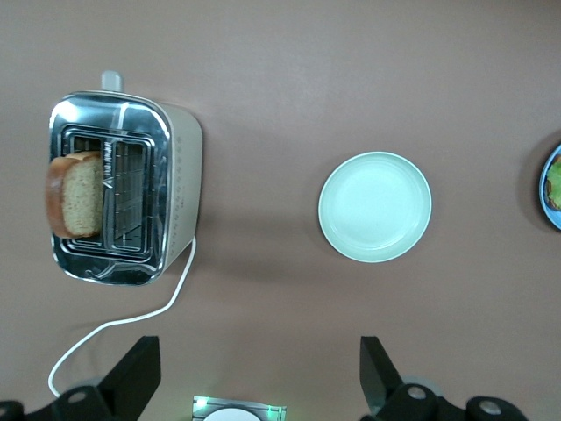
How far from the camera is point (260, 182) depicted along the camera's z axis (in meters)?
0.61

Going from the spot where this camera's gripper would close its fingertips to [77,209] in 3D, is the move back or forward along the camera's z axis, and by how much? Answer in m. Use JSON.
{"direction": "forward", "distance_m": 0.247}

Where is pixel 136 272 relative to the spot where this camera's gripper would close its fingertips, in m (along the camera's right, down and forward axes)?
(-0.186, 0.015, 0.288)

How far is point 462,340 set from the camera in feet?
2.22

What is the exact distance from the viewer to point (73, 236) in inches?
16.33

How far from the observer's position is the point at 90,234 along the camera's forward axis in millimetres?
442

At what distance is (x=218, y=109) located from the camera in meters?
0.58

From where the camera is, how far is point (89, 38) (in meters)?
0.56

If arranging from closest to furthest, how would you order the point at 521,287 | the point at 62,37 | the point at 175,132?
1. the point at 175,132
2. the point at 62,37
3. the point at 521,287

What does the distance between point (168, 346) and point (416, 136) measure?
62.1 centimetres

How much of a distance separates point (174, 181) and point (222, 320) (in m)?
0.34

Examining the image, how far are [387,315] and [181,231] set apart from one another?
42.6 centimetres

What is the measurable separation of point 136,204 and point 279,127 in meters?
0.27

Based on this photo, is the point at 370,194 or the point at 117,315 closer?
the point at 370,194

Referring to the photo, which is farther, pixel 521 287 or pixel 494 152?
pixel 521 287

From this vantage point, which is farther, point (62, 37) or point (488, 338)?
point (488, 338)

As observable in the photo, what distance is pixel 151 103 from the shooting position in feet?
1.34

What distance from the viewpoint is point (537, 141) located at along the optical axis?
592 millimetres

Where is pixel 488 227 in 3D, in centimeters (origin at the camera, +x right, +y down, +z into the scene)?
(38.2, 2.5, 62.6)

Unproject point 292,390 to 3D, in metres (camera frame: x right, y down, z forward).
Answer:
(0.019, 0.367, 0.703)

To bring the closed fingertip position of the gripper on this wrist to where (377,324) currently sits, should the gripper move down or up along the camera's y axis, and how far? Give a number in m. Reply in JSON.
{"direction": "down", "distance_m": 0.156}

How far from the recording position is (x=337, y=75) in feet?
1.87

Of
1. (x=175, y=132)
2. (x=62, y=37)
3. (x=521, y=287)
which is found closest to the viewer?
(x=175, y=132)

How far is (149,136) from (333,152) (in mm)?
312

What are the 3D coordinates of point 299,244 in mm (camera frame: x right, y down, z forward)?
(30, 56, 634)

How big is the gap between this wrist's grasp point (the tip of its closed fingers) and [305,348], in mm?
560

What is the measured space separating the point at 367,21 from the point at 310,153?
23.1 centimetres
